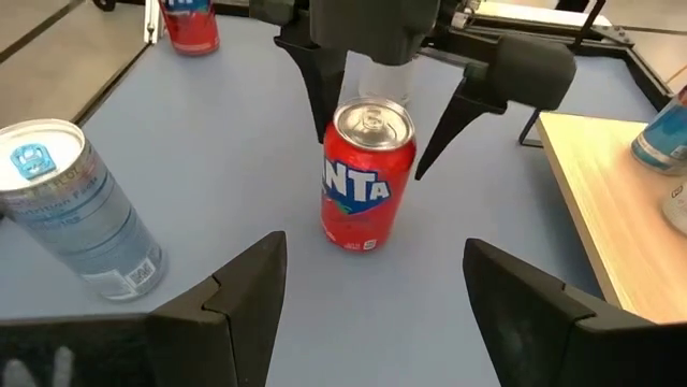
### If the photo were rotated 180 degrees, which side of the blue-and-silver can at pixel [659, 145] would the red can at pixel [370, 130] be on, right or left?
right

### If each object's y is its pixel distance from the top edge of the image, which is farther from zero, the red can at pixel [370, 130] or the silver can at pixel [62, 199]?
the silver can

### If paint floods the photo upward from the bottom, does the silver can at pixel [62, 199] stay clear of it longer than the red can at pixel [370, 130]?
no

### If a strip of tape covers one side edge of the picture far enough to hide the silver can at pixel [62, 199] but not the red can at pixel [370, 130], which edge is it on: left or right?
left

### Suppose a pointer is wrongly resting on the blue-and-silver can at pixel [659, 145] instead of the silver can at pixel [62, 199]. To fix it, should it slide right or left in the picture?
left

